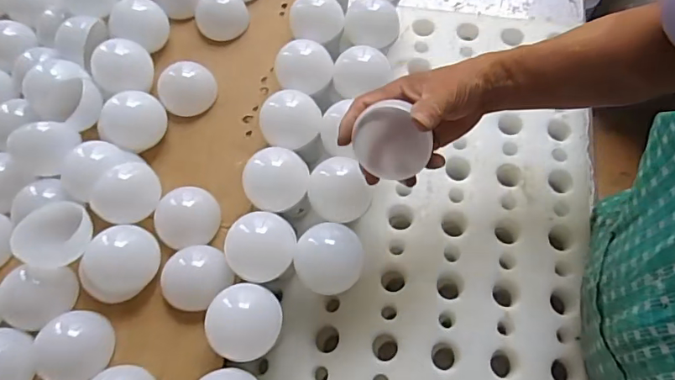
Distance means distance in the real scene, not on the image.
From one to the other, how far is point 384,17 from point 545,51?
0.212 m

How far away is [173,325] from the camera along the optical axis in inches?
19.69

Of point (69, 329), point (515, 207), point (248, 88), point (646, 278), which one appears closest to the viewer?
point (646, 278)

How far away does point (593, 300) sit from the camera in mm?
414

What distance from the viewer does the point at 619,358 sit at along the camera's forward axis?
36.7 centimetres

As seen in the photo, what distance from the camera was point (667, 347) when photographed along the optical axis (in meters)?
0.305

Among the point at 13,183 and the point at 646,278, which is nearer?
the point at 646,278

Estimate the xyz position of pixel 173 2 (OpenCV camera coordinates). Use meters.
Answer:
(-0.208, -0.240, 0.636)

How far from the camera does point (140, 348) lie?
495 mm

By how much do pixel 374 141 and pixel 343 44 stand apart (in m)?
0.223

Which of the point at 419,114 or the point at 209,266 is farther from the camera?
the point at 209,266

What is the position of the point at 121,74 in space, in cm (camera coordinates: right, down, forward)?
(-24.9, -13.5, 58.7)

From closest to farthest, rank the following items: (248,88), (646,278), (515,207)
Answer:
(646,278), (515,207), (248,88)

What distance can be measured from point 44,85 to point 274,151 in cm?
26.8

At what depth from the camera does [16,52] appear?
0.621m

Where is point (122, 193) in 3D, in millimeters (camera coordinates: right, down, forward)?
(-216, 3, 519)

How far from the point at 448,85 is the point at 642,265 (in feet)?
0.648

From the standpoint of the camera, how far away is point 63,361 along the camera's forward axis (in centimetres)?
47.7

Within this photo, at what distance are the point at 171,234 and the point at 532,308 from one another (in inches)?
15.31

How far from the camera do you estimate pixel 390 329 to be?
20.52 inches

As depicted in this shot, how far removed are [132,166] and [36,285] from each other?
0.464 ft

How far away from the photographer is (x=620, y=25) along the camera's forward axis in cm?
41.6

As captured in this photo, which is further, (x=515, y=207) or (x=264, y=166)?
(x=515, y=207)
